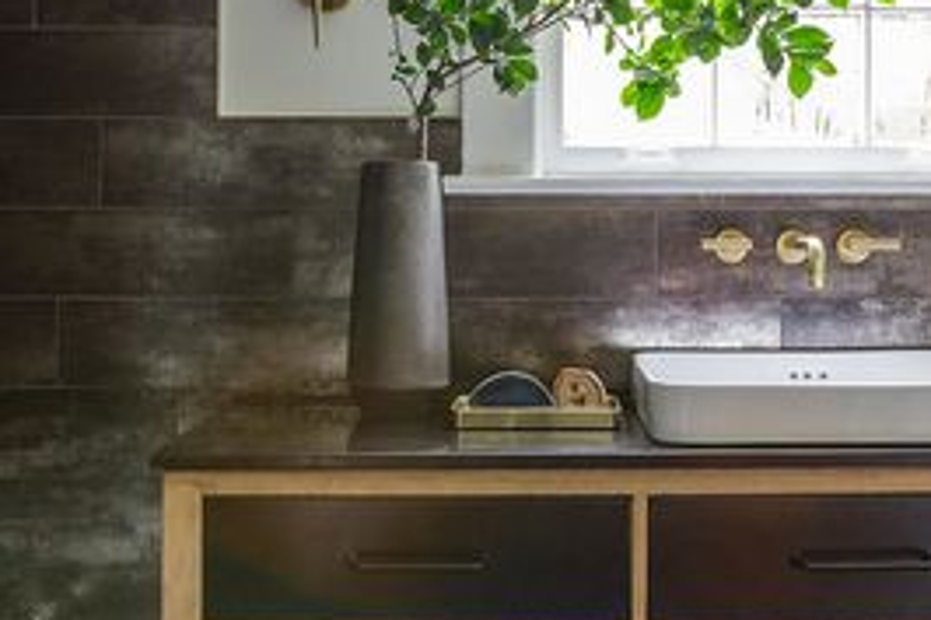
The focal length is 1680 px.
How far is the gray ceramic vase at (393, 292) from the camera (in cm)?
265.0
